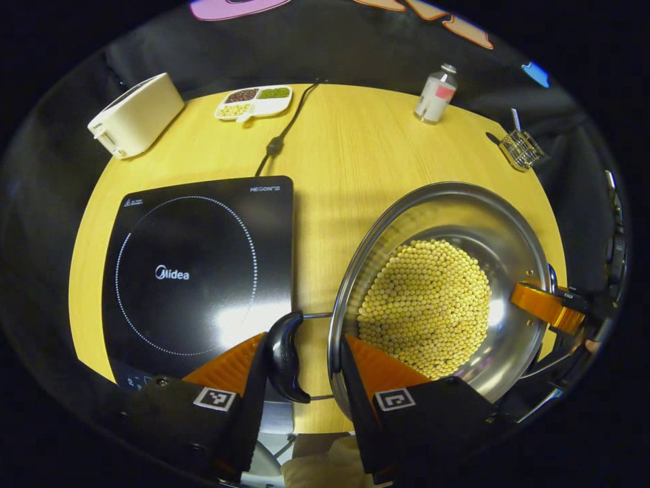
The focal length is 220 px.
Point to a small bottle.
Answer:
(435,95)

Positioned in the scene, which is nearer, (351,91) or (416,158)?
(416,158)

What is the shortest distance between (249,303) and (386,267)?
143mm

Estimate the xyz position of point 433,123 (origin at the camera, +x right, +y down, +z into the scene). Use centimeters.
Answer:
(25.8, -31.2, 38.2)

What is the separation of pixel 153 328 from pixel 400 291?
0.903ft

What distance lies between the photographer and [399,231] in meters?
0.193

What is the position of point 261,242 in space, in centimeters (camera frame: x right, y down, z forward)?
(-6.3, -0.2, 21.0)

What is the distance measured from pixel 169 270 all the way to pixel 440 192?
0.935 feet

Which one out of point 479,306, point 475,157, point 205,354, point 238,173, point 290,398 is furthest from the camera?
point 475,157

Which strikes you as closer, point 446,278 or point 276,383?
point 276,383

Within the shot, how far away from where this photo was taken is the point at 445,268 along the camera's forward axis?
223 mm

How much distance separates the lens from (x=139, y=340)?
0.514 feet

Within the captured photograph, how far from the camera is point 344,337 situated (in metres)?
0.135

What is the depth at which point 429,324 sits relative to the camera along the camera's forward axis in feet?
0.670

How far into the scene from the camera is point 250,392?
0.072 meters

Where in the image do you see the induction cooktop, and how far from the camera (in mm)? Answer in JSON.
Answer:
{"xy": [198, 271], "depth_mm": 195}

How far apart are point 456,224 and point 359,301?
14.2 centimetres

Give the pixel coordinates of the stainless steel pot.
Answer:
[503,251]

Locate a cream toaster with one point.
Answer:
(136, 115)

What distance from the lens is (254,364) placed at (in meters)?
0.097

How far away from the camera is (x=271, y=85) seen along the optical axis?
1.284ft
